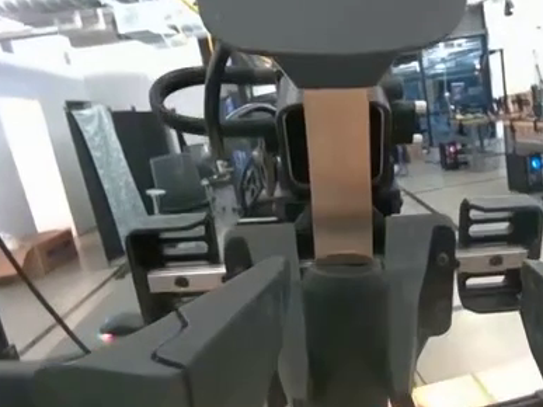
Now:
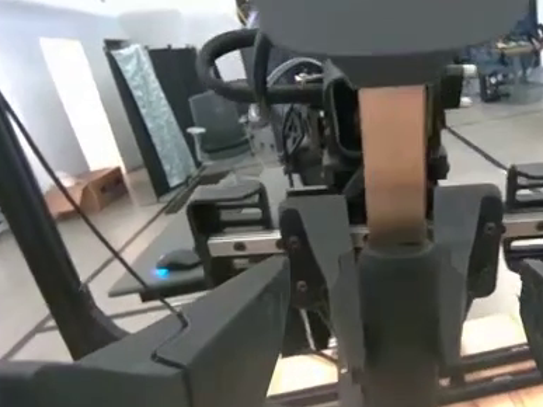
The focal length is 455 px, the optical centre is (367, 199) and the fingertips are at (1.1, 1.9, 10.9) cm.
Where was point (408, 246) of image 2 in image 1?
[355, 267]
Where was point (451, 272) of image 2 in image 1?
[401, 302]
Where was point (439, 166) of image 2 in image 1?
[393, 200]
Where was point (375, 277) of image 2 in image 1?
[320, 299]
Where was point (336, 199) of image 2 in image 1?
[285, 227]
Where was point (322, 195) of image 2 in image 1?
[271, 224]
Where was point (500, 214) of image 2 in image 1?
[452, 246]
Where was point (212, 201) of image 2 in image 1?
[155, 231]
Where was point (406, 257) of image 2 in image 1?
[352, 276]
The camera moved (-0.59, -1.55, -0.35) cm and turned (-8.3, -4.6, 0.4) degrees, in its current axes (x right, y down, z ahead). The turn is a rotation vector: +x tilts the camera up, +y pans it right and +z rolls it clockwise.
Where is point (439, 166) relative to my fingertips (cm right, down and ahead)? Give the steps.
Same point in image 1: (393, 200)
Lens distortion: small
Corrected for the turn = (393, 200) rotated by (8.3, 4.6, -0.4) degrees = (430, 133)
Shift in y = 133 - 166 = -33 px
Pixels from centre = 133 - 199 = -66 px
Depth = (focal length * move down - pixels from centre * move ahead) / shift = (455 * (-1.55) - (-66) * (-0.35)) / (-33) = (-705.25 - 23.1) / (-33) = -728.35 / (-33) = 22.1 cm
Right of the camera = (x - centre x) * depth / focal length = (439 - 367) * 22.1 / 455 = 3.5 cm
Down from the camera = (y - centre y) * depth / focal length = (166 - 199) * 22.1 / 455 = -1.6 cm
Offset = (right, down, depth) - fingertips = (3.5, -1.6, 22.1) - (1.1, 1.9, 10.9) = (2.4, -3.5, 11.2) cm
Between the fingers? no
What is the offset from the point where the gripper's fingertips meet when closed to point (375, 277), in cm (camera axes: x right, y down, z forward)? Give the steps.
Same point in image 1: (320, 299)
Lens distortion: small
Corrected for the turn = (320, 299) rotated by (8.3, 4.6, -0.4) degrees = (358, 231)
Shift in y = 231 - 277 = -46 px
Pixels from centre = 231 - 199 = 32 px
Depth = (focal length * move down - pixels from centre * move ahead) / shift = (455 * (-1.55) - 32 * (-0.35)) / (-46) = (-705.25 - (-11.2)) / (-46) = -694.05 / (-46) = 15.1 cm
Right of the camera = (x - centre x) * depth / focal length = (375 - 367) * 15.1 / 455 = 0.3 cm
Down from the camera = (y - centre y) * depth / focal length = (277 - 199) * 15.1 / 455 = 2.6 cm
Offset = (right, down, depth) - fingertips = (0.3, 2.6, 15.1) - (1.1, 1.9, 10.9) = (-0.8, 0.7, 4.2) cm
Between the fingers? no
